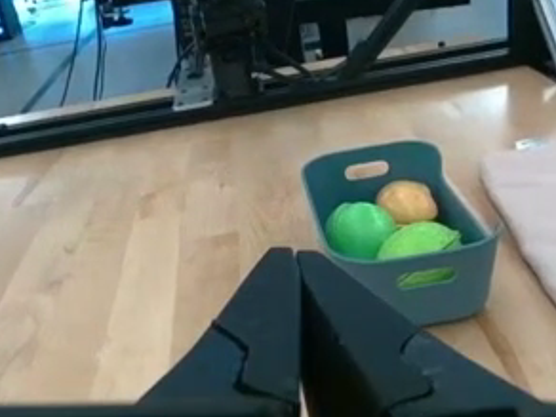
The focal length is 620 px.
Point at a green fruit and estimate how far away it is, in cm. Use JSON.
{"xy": [360, 225], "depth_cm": 39.8}
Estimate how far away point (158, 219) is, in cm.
55.7
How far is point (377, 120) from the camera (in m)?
0.68
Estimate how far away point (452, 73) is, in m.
0.77
